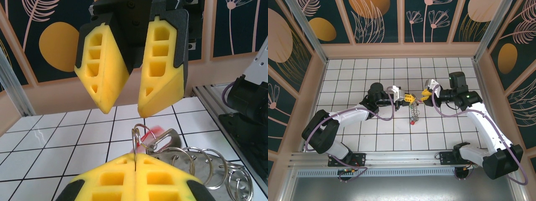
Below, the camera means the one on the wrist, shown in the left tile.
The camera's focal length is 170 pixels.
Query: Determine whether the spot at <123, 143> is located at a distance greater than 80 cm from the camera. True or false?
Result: False.
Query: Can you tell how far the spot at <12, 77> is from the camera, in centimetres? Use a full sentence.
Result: From the viewpoint of this photo, the spot at <12, 77> is 66.1 cm away.
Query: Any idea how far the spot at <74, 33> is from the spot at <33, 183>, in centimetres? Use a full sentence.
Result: Measured in 3D, the distance from the spot at <74, 33> to the spot at <33, 183> is 48.1 cm.
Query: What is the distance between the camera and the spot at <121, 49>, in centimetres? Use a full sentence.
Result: The spot at <121, 49> appears at a camera distance of 14.6 cm.
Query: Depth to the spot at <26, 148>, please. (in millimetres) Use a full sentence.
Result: The estimated depth of the spot at <26, 148> from the camera is 489 mm.
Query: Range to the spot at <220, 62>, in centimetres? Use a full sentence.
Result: Seen from the camera, the spot at <220, 62> lies at a depth of 62.3 cm.
